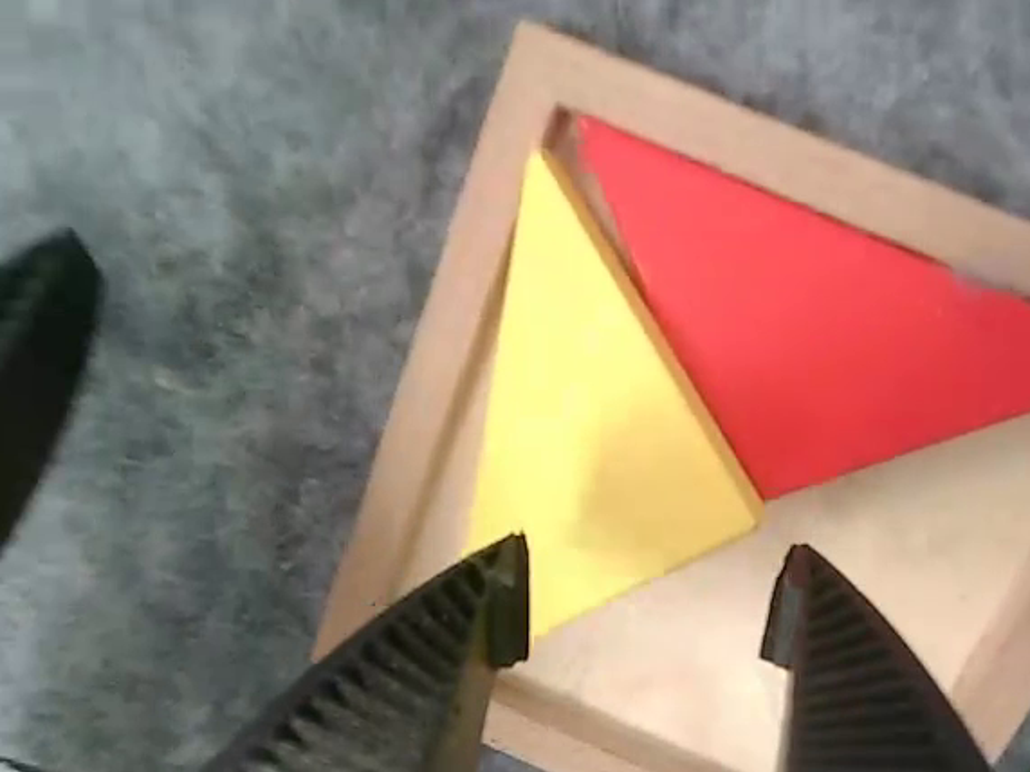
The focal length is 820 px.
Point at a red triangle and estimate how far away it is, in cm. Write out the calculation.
Location: (839, 352)
Opposite edges: (762, 494), (870, 236)
Apparent size = √((870 − 762)² + (494 − 236)²) = 280 px
Physical size ≈ 4.4 cm
Distance from the camera = focal length × physical size / apparent size = 820 × 4.4 / 280 = 12.9 cm
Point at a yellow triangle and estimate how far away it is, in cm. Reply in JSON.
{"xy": [606, 460], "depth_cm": 13.5}
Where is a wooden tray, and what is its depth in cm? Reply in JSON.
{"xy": [984, 540], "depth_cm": 13.6}
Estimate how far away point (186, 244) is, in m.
0.143
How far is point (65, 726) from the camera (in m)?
0.178
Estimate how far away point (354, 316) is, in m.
0.144
